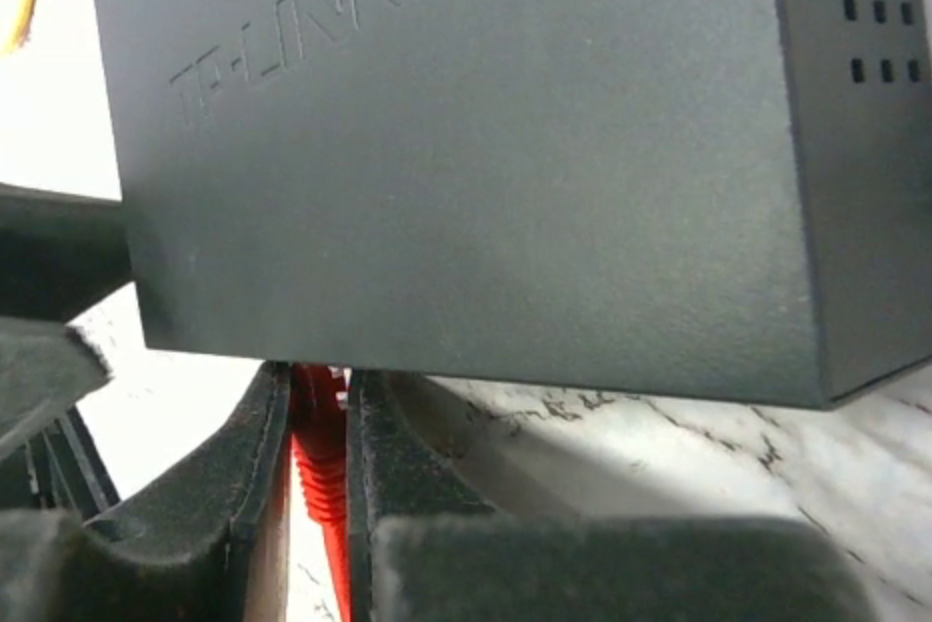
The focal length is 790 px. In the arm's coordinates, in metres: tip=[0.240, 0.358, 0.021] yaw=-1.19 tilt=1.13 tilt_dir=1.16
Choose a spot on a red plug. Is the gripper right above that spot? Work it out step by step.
Red plug: at (319, 419)
Where the gripper would land: (329, 382)
Gap right in the picture ≈ 0.003 m
Gap up in the picture ≈ -0.006 m
Picture right, in the arm's axes = (cos(yaw), sin(yaw)) = (cos(-1.19), sin(-1.19)) = (0.372, -0.928)
Picture up, in the arm's axes = (-sin(yaw), cos(yaw)) = (0.928, 0.372)
Move = gap right × picture right + gap up × picture up = 0.003 × (0.372, -0.928) + (-0.006) × (0.928, 0.372) = (-0.004, -0.005) m
Goal = tip + move = (0.240, 0.358) + (-0.004, -0.005) = (0.236, 0.353) m
Distance to move = √((-0.004)² + (-0.005)²) = 0.006 m
Lined up (within 0.02 m)? 0.006 < 0.02, so yes
